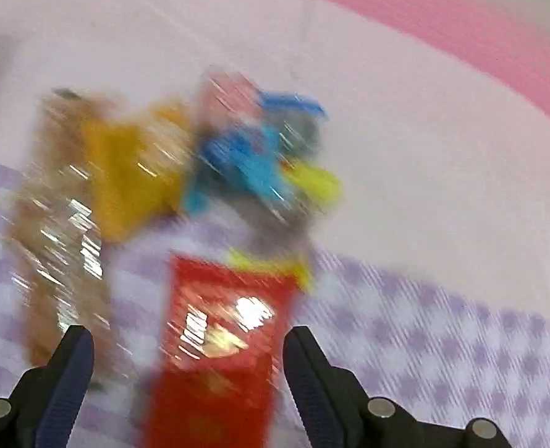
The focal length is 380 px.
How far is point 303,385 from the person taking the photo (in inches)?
3.90

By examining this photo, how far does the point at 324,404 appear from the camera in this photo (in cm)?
8.4

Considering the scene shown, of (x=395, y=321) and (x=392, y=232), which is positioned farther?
(x=392, y=232)

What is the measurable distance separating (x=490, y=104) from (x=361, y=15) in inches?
5.48

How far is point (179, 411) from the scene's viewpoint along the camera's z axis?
0.477ft

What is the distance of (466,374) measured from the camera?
0.622 feet

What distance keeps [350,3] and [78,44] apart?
0.780 feet

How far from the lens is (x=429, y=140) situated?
0.25m

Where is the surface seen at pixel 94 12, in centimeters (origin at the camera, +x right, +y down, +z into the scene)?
(-13.1, -16.9, 24.1)

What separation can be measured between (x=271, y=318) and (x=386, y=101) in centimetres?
17.6

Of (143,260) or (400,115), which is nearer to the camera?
(143,260)

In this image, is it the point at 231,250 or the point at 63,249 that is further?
the point at 231,250

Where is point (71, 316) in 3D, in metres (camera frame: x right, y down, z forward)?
(-0.084, 0.040, 0.141)

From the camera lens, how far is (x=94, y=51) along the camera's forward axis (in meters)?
0.22

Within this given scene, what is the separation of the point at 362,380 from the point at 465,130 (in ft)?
0.67

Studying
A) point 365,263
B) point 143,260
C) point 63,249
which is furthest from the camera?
point 365,263

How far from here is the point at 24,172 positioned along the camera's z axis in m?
0.18

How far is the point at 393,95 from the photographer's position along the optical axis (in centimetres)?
26.1

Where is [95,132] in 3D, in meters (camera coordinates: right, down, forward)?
(-0.089, -0.048, 0.174)

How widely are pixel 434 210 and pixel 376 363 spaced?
0.10 m

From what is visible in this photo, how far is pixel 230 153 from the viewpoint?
0.18 metres

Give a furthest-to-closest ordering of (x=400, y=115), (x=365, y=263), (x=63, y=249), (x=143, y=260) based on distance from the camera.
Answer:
(x=400, y=115) > (x=365, y=263) > (x=143, y=260) > (x=63, y=249)

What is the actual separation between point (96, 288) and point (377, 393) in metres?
0.14
